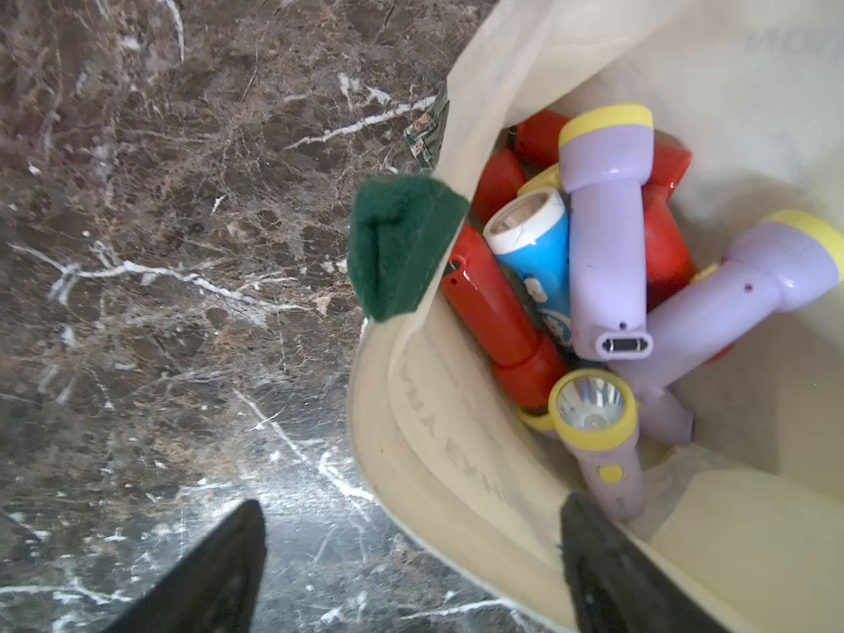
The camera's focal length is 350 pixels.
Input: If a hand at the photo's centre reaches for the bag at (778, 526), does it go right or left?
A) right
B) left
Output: A)
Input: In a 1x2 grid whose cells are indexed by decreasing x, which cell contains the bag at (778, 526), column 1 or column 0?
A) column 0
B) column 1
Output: A)
